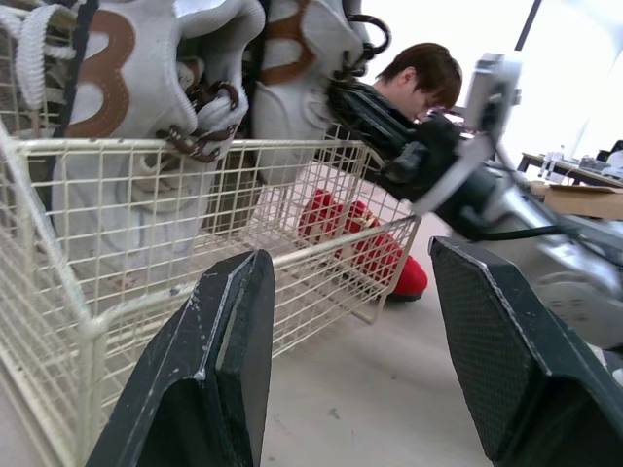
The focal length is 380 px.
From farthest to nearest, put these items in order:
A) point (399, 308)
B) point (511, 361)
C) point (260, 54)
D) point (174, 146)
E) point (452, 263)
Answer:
point (399, 308), point (260, 54), point (174, 146), point (452, 263), point (511, 361)

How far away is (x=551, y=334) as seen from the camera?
0.062 metres

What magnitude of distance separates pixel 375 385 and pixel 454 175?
6.03 inches

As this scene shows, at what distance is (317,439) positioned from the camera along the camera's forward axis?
0.721 feet

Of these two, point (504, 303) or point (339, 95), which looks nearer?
point (504, 303)

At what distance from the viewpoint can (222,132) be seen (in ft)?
0.626

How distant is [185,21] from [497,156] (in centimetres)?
20.0

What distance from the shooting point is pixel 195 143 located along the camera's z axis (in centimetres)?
18.7

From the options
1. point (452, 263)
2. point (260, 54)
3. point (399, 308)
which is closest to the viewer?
point (452, 263)

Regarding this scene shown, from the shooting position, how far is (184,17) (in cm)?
16.5

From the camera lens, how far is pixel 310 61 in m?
0.254

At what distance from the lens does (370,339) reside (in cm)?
32.1

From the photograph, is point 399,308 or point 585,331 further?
point 399,308

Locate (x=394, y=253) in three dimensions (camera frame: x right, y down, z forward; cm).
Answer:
(7.3, 2.3, 35.2)

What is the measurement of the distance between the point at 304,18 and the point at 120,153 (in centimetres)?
14.1

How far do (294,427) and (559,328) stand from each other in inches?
7.71

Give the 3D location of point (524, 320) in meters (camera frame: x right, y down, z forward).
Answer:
(0.035, 0.015, 0.064)

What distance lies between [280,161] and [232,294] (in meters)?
0.220

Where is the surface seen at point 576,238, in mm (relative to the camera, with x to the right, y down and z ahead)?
(170, 7, 250)

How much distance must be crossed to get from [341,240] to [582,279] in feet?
0.493

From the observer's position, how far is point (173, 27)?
0.536 feet

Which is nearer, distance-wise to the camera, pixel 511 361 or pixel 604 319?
pixel 511 361

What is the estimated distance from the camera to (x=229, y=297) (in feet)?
0.229
